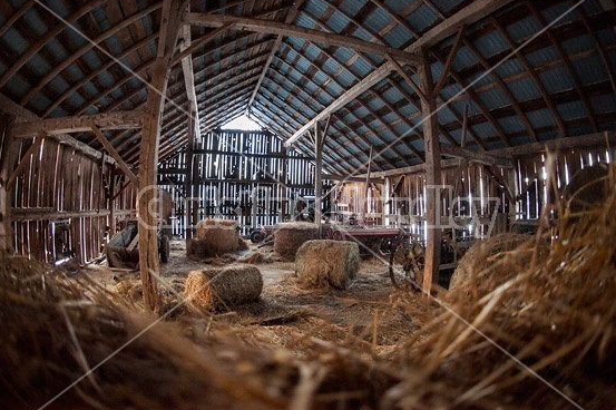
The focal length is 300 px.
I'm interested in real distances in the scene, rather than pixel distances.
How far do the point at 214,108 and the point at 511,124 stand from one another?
1072 cm

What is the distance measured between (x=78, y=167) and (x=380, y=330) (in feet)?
27.6

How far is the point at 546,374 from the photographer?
65 cm

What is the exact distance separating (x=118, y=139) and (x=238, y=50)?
173 inches

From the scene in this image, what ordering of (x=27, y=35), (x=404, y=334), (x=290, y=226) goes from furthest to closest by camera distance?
(x=290, y=226)
(x=27, y=35)
(x=404, y=334)

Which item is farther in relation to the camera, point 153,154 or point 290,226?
point 290,226

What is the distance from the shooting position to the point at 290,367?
55 cm

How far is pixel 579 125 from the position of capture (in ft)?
21.3

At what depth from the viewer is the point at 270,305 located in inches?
185

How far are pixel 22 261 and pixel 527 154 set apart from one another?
9321 mm

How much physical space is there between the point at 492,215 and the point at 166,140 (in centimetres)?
1182

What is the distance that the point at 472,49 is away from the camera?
6.12m

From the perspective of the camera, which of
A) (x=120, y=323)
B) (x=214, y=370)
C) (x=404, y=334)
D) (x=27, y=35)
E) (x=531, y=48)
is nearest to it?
(x=214, y=370)

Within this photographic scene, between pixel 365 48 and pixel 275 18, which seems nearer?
pixel 365 48

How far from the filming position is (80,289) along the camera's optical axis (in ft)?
3.30

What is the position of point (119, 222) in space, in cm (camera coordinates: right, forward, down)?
(-627, 1018, 58)

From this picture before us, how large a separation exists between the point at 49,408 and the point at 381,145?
1195 centimetres

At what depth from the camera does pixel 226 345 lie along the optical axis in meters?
0.62

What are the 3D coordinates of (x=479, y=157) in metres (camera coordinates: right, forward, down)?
(3.56, 6.29, -0.98)

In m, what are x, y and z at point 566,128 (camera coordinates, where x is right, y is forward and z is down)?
(5.67, 6.64, -1.67)

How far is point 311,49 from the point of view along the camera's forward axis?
29.8ft

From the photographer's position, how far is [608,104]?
5789mm

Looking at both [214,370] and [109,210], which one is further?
[109,210]
